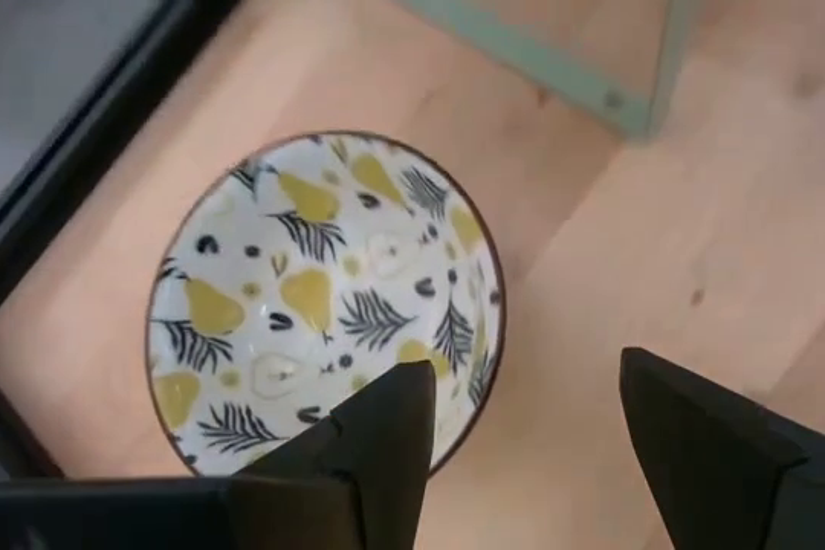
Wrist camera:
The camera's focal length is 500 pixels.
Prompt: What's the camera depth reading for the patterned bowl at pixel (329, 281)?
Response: Approx. 19.0cm

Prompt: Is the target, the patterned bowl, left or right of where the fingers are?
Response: Left

